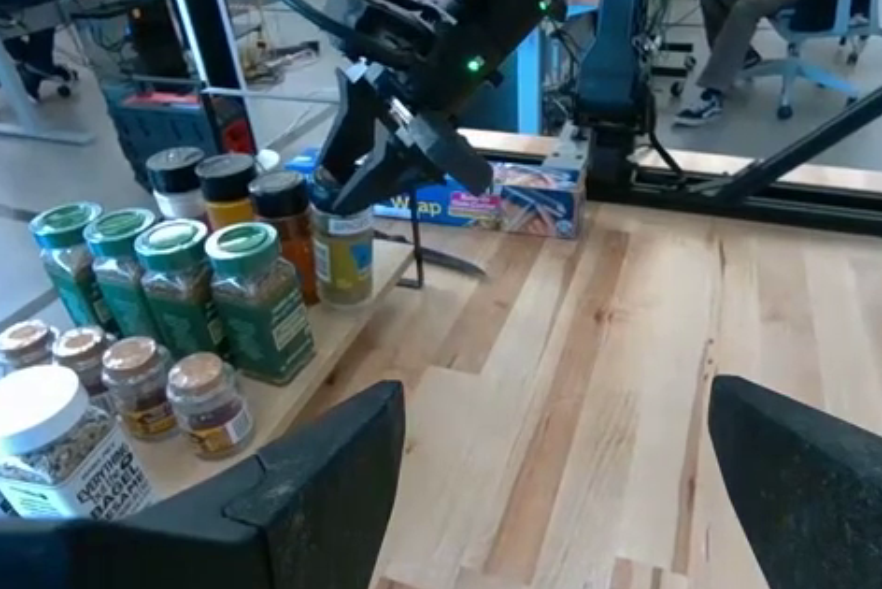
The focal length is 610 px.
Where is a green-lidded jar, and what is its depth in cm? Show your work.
Pixel: (256, 287)
Edges: (239, 223), (280, 384)
Size in pixels = √((280 - 239)² + (384 - 223)²) = 166 px
Real size ≈ 11.4 cm
Depth = focal length · real size / size in pixels = 610 · 11.4 / 166 = 41.9 cm
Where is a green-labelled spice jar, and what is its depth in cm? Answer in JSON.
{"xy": [56, 225], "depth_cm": 40.4}
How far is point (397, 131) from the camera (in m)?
0.394
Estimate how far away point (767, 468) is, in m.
0.087
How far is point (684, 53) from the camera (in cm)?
401.0
